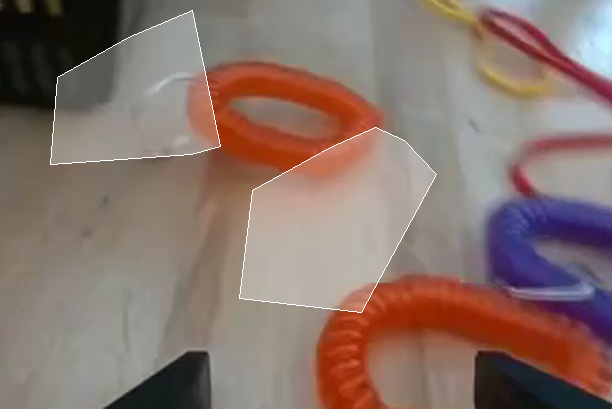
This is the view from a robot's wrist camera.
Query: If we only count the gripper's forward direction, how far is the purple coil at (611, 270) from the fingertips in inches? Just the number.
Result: 1.7
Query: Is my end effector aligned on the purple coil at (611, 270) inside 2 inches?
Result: No.
